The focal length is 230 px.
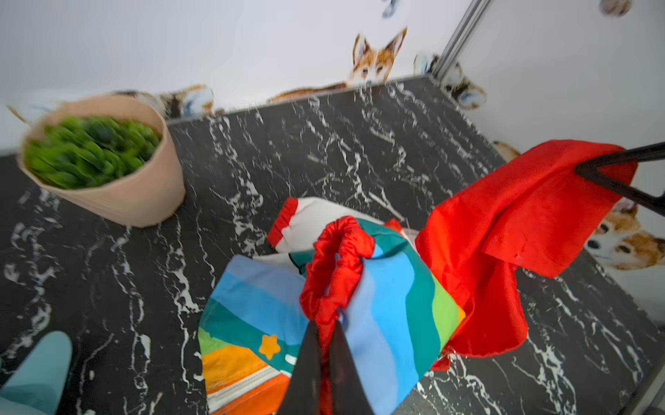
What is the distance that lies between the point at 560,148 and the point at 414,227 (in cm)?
22.2

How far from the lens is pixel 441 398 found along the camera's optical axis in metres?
0.308

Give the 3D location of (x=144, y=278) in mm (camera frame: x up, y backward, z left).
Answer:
(-95, -311, 243)

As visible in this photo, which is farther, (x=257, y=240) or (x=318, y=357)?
(x=257, y=240)

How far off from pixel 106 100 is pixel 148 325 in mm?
265

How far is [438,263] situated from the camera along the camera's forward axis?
0.282m

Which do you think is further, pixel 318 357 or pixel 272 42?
pixel 272 42

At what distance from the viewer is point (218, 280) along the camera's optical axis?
1.068 feet

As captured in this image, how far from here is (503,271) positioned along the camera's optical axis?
0.264 m

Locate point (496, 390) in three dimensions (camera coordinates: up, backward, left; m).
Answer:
(-0.247, -0.324, -0.238)

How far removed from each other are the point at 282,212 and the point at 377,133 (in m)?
0.286

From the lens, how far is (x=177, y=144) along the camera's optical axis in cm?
41.3

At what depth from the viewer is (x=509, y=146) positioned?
1.945 ft

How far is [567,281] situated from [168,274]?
670 mm

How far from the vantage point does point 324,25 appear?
44.6cm

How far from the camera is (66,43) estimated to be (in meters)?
0.314

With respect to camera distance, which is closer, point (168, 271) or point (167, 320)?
point (167, 320)
